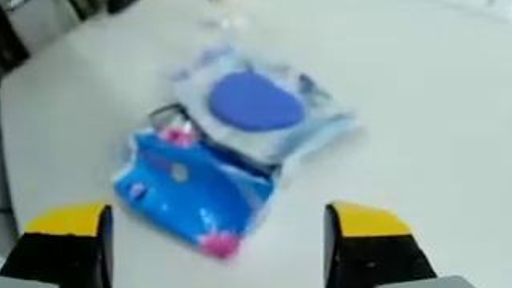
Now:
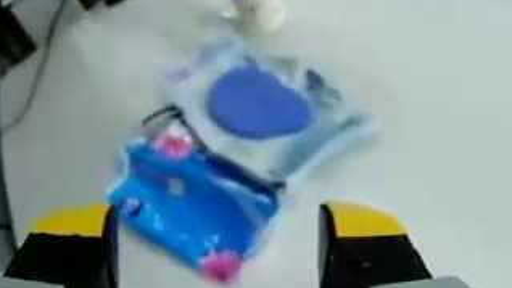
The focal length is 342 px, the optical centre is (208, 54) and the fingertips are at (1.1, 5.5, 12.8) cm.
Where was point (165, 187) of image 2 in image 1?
[169, 173]
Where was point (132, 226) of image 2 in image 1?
[137, 209]
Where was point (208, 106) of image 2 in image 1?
[209, 104]
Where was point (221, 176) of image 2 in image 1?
[222, 162]
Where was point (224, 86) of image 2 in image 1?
[224, 87]
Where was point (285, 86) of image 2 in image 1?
[280, 88]
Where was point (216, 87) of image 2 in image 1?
[217, 88]
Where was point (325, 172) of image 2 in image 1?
[316, 157]
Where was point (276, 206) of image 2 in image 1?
[272, 187]
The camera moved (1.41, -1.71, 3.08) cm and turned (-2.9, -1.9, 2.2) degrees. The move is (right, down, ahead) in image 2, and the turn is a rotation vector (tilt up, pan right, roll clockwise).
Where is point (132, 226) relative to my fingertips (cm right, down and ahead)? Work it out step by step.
Match in image 1: (137, 209)
Lens distortion: too large to triangulate
Depth by eye ≈ 24.4 cm
Right of the camera ≈ -6.1 cm
Down from the camera ≈ 13.8 cm
Offset = (right, down, depth) - fingertips = (-6.1, 13.8, 24.4) - (1.1, 5.5, 12.8) = (-7.2, 8.3, 11.6) cm
Would the fingertips close on that exact spot? no
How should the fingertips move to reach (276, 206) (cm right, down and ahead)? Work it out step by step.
Match in image 1: (272, 187)
Lens distortion: too large to triangulate
Depth by eye ≈ 20.7 cm
Right of the camera ≈ 4.5 cm
Down from the camera ≈ 10.1 cm
Offset = (right, down, depth) - fingertips = (4.5, 10.1, 20.7) - (1.1, 5.5, 12.8) = (3.4, 4.6, 7.9) cm
Would the fingertips close on that exact spot? no
